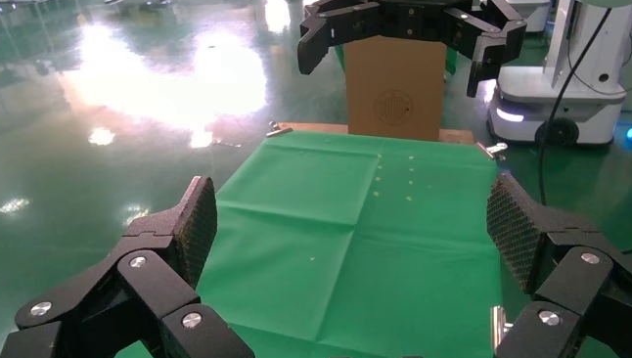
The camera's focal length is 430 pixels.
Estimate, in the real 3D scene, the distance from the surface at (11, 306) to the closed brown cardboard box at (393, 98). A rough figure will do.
6 feet
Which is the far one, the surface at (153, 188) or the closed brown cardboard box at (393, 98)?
the surface at (153, 188)
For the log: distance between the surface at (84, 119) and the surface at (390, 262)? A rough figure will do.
9 feet
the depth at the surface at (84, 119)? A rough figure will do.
9 feet
